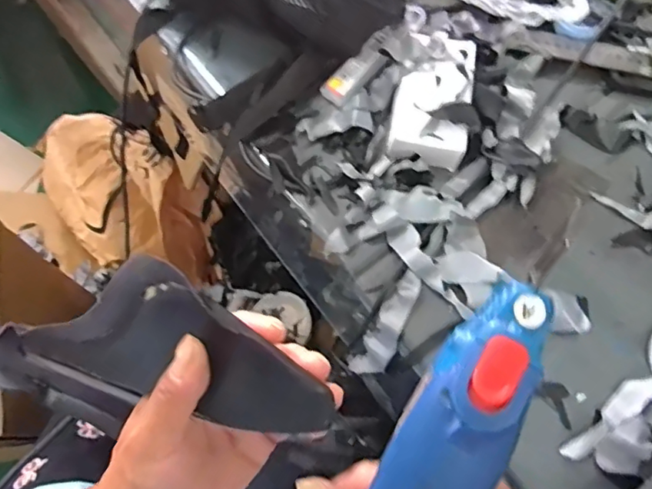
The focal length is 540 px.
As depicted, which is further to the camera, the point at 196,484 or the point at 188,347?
the point at 196,484

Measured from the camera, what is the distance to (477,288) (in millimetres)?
466

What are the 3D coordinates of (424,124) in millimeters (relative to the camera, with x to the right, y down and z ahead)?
(85, -105, 480)

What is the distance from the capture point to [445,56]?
20.00 inches

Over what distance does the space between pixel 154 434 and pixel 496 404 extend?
0.471 feet

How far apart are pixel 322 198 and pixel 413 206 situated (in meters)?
0.08

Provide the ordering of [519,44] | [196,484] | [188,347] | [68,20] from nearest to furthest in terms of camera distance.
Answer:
[188,347], [196,484], [519,44], [68,20]

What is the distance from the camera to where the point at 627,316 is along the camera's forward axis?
1.557 ft

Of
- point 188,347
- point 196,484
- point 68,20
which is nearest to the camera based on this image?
point 188,347

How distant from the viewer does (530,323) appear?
0.622ft

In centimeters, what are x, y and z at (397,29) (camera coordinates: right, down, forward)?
(6.8, -20.6, 52.4)

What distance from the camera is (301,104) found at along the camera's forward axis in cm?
51.9

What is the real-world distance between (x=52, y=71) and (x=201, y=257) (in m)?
0.93

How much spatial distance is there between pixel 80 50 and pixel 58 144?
1.322 feet

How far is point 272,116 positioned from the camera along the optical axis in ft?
1.64

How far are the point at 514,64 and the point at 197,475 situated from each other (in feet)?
1.57

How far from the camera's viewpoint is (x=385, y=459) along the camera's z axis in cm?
21.4

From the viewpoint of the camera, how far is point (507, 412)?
18.1 centimetres

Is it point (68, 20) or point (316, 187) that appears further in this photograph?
point (68, 20)

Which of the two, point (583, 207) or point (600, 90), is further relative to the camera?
point (600, 90)

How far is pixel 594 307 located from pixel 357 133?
25.5 centimetres

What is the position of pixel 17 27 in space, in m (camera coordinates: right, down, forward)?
(-0.964, -0.679, 1.632)

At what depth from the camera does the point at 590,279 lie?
0.48 metres
